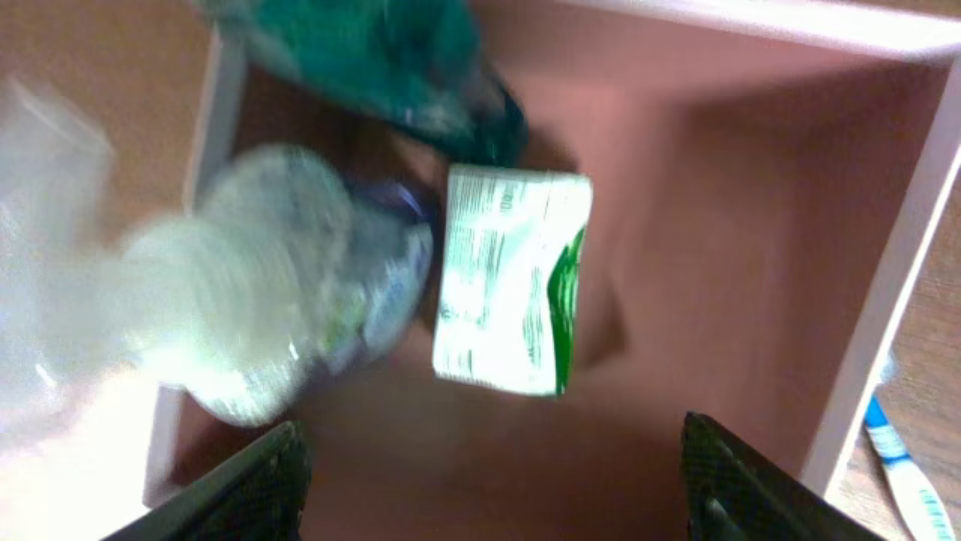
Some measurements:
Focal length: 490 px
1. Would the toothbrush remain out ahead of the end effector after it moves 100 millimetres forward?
no
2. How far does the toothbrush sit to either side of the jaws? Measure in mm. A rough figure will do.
right: 162
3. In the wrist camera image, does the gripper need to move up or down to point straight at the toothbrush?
down
